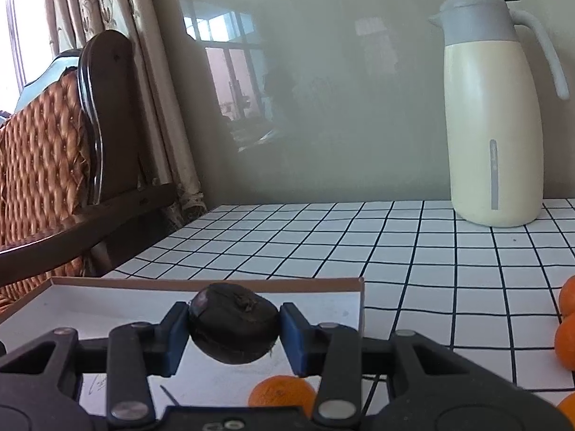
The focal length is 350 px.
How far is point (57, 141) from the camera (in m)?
0.645
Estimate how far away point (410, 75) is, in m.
0.447
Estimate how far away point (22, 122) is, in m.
0.758
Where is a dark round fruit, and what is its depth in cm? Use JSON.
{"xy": [234, 324], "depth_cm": 12.1}
